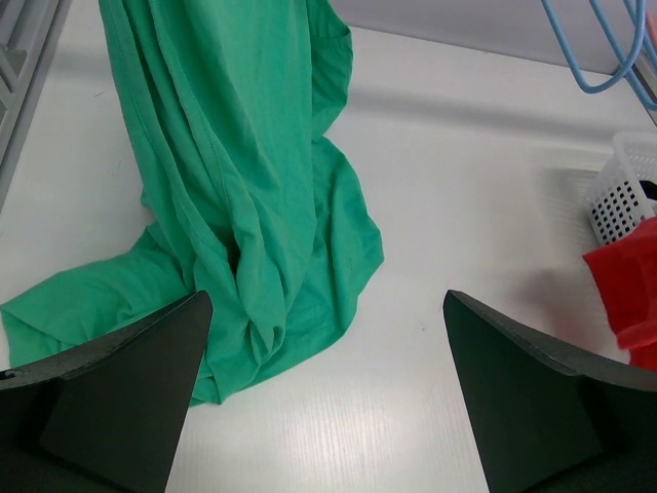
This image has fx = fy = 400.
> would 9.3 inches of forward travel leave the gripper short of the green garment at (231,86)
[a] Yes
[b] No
[b] No
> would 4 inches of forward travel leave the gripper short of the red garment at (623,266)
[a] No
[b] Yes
[b] Yes
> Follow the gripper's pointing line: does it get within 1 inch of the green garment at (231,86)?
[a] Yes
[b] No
[b] No
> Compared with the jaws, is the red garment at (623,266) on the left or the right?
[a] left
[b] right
[b] right
